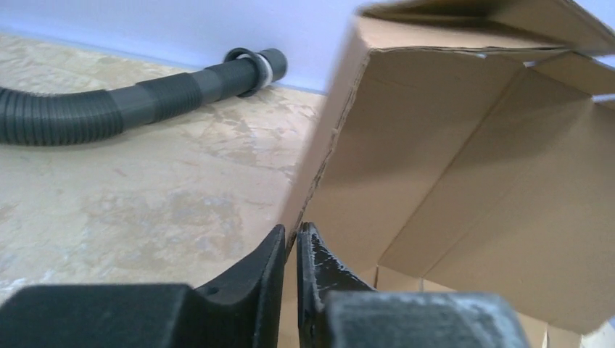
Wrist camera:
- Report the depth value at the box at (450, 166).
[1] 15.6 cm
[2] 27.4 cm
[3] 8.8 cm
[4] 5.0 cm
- [2]
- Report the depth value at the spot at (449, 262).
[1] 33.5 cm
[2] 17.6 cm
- [1]
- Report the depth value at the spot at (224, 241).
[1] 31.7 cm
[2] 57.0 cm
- [1]
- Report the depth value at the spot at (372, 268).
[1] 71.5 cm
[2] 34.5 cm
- [2]
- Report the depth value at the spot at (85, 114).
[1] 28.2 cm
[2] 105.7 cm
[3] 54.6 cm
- [1]
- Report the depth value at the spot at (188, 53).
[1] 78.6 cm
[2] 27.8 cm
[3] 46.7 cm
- [3]
